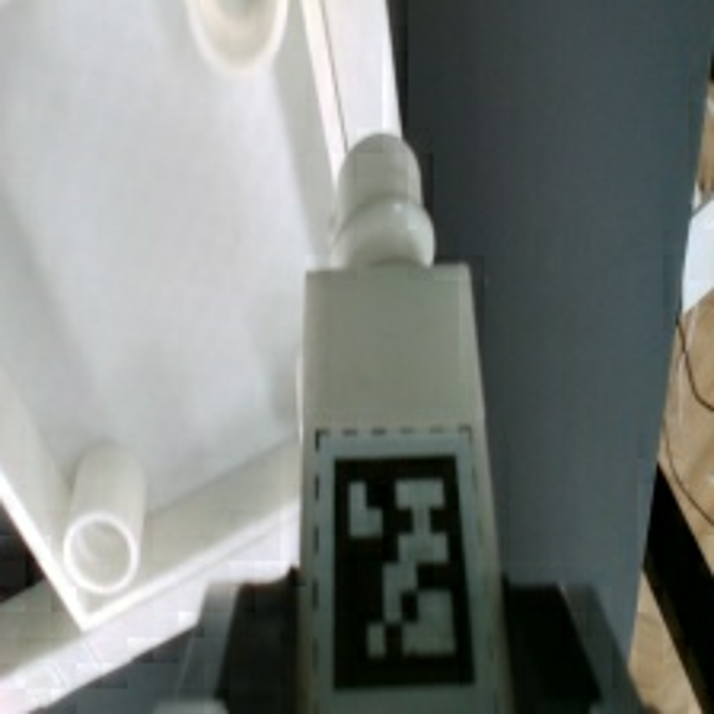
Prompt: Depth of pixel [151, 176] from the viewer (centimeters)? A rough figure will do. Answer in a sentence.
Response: From the viewpoint of this photo, pixel [151, 176] is 21 cm away.

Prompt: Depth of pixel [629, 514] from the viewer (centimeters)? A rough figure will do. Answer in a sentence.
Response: From the viewpoint of this photo, pixel [629, 514] is 35 cm away.

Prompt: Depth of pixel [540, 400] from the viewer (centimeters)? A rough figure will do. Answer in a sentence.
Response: From the viewpoint of this photo, pixel [540, 400] is 29 cm away.

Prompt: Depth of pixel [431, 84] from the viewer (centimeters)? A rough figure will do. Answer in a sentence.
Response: From the viewpoint of this photo, pixel [431, 84] is 22 cm away.

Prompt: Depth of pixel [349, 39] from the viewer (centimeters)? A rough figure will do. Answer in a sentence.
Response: From the viewpoint of this photo, pixel [349, 39] is 17 cm away.

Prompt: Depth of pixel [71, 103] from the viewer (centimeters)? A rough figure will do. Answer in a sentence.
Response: From the viewpoint of this photo, pixel [71, 103] is 19 cm away.

